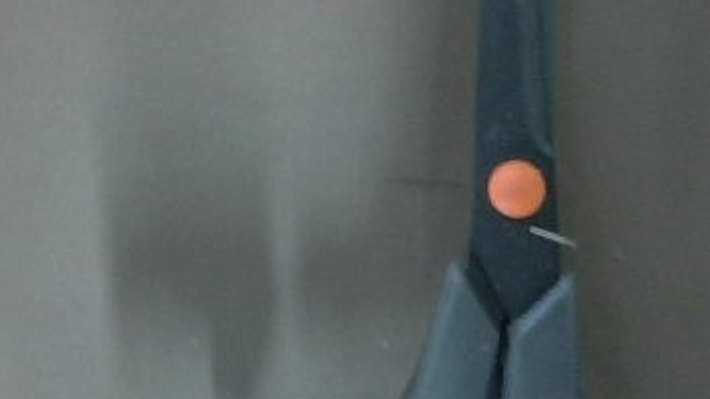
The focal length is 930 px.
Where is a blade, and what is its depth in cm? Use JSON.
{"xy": [518, 261], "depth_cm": 17.0}
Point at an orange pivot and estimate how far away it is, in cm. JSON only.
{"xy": [518, 185], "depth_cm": 16.6}
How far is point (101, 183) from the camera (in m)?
0.180
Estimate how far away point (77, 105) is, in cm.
17.8
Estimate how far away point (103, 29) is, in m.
0.176
